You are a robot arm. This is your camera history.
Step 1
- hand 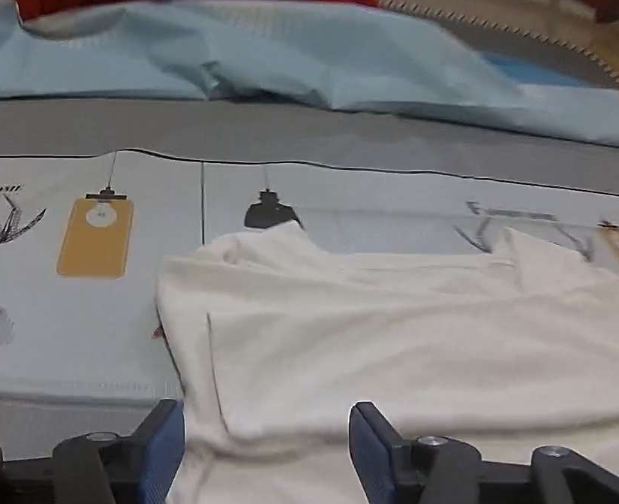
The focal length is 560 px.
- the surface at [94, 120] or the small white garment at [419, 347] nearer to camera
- I'd say the small white garment at [419, 347].
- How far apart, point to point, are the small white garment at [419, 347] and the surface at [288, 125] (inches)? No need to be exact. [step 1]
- Looks like 15 inches.
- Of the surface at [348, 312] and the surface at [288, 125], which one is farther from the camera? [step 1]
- the surface at [288, 125]
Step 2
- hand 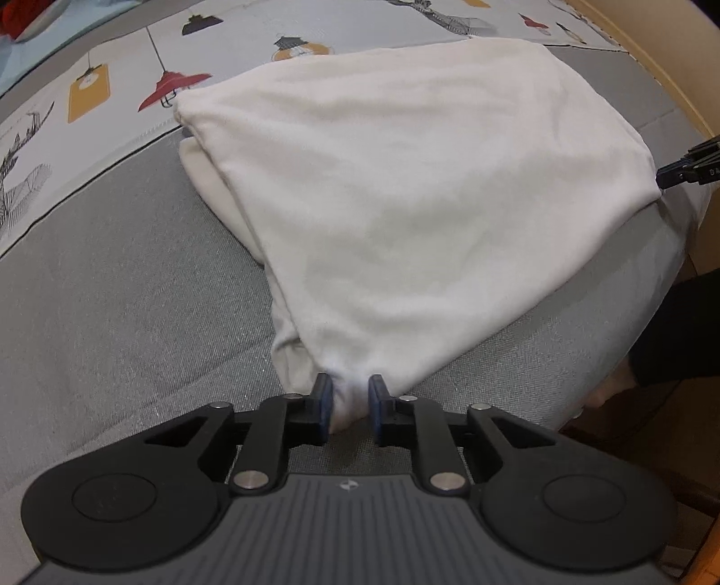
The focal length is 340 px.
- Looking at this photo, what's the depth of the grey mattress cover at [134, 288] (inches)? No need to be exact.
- About 7 inches from the camera.
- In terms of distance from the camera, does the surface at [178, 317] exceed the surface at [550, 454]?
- Yes
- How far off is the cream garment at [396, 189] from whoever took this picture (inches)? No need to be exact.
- About 7 inches.
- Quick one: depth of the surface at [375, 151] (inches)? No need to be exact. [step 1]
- Roughly 27 inches from the viewpoint.
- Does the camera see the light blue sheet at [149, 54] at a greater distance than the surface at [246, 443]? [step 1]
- Yes
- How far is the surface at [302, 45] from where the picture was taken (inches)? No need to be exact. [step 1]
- It's about 30 inches away.
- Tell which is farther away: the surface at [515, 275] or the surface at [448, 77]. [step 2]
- That's the surface at [448, 77].
